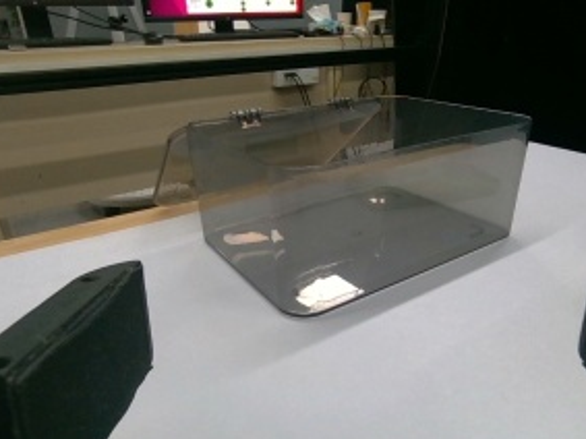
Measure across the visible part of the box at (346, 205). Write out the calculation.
Actual size ~ 25.3 cm
Endpoints: (202, 220), (517, 188)
Size in the image = sqrt((517 - 202)**2 + (220 - 188)**2) = 317 px
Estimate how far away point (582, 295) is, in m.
0.302
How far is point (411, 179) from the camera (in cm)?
28.5
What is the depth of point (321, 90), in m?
1.683
